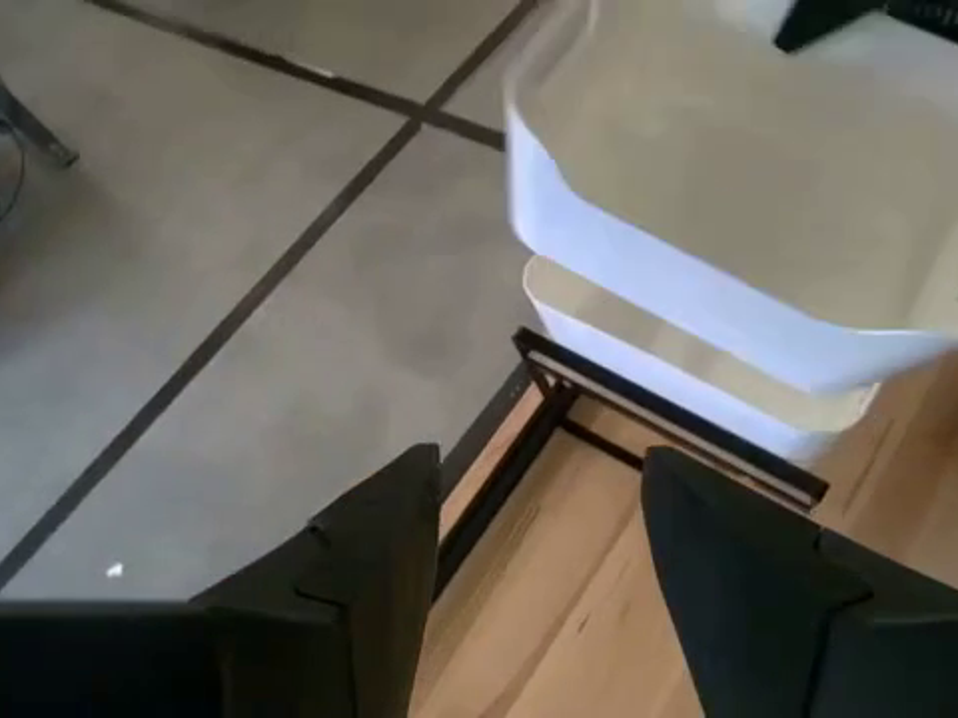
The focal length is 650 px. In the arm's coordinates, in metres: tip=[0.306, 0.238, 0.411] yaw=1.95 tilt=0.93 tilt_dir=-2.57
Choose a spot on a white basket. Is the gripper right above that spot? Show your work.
White basket: at (791, 419)
Spot straight below the gripper: (657, 699)
Error right in the picture: about 0.088 m
Error up in the picture: about 0.107 m
Picture right, in the arm's axes = (cos(yaw), sin(yaw)) = (cos(1.95), sin(1.95)) = (-0.370, 0.929)
Picture up, in the arm's axes = (-sin(yaw), cos(yaw)) = (-0.929, -0.370)
Move = error right * picture right + error up * picture up = 0.088 * (-0.370, 0.929) + 0.107 * (-0.929, -0.370) = (-0.132, 0.042) m
Goal = tip + move = (0.306, 0.238) + (-0.132, 0.042) = (0.174, 0.280) m
Length of the move = sqrt((-0.132)^2 + 0.042^2) = 0.139 m
Lined up (within 0.02 m)? 0.139 >= 0.02, so no
